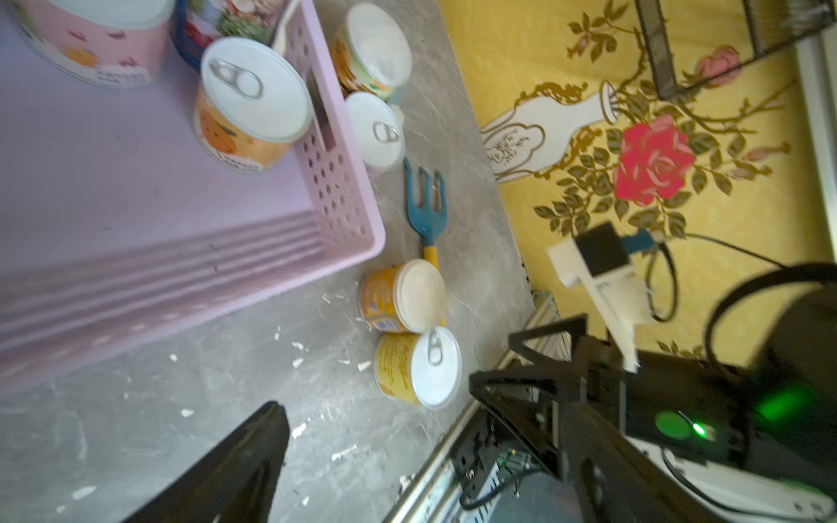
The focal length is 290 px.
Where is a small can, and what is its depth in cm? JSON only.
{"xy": [402, 297], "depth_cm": 26.9}
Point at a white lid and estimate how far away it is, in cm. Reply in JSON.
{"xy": [268, 110], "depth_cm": 22.4}
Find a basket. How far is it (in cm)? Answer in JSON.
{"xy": [146, 240], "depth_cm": 20.8}
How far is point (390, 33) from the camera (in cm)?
29.4
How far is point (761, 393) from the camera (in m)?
0.146
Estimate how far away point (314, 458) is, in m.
0.261
